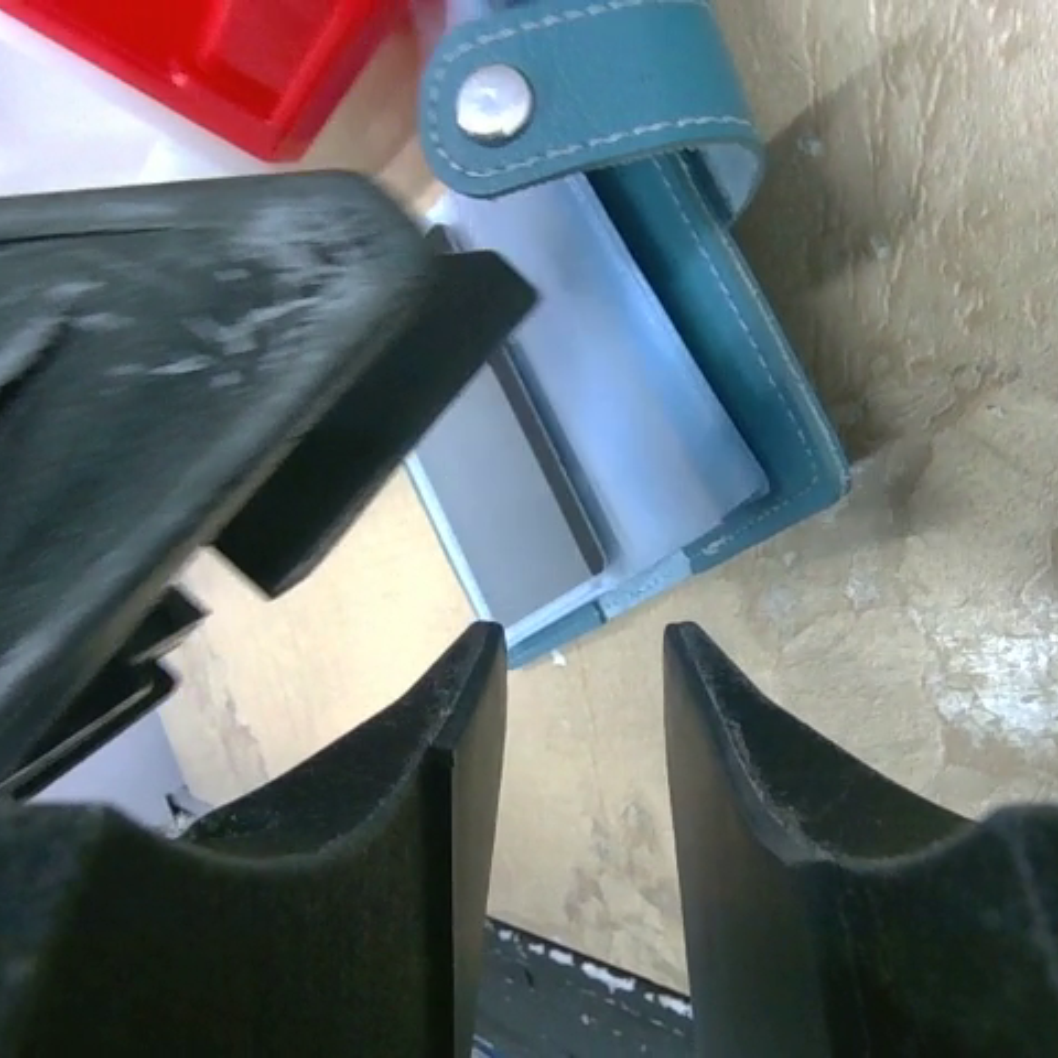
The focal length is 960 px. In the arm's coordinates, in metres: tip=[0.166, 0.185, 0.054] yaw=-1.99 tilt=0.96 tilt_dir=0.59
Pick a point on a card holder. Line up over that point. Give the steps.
Card holder: at (605, 192)
Going straight down, the gripper lands at: (782, 555)
Error right in the picture ~ -0.016 m
Error up in the picture ~ 0.064 m
Picture right, in the arm's axes = (cos(yaw), sin(yaw)) = (cos(-1.99), sin(-1.99)) = (-0.407, -0.913)
Picture up, in the arm's axes = (-sin(yaw), cos(yaw)) = (0.913, -0.407)
Move = error right * picture right + error up * picture up = -0.016 * (-0.407, -0.913) + 0.064 * (0.913, -0.407) = (0.065, -0.011) m
Goal = tip + move = (0.166, 0.185) + (0.065, -0.011) = (0.231, 0.174) m
Distance to move = sqrt(0.065**2 + (-0.011)**2) = 0.066 m
Lined up before the move (within 0.02 m)? 0.066 >= 0.02, so no
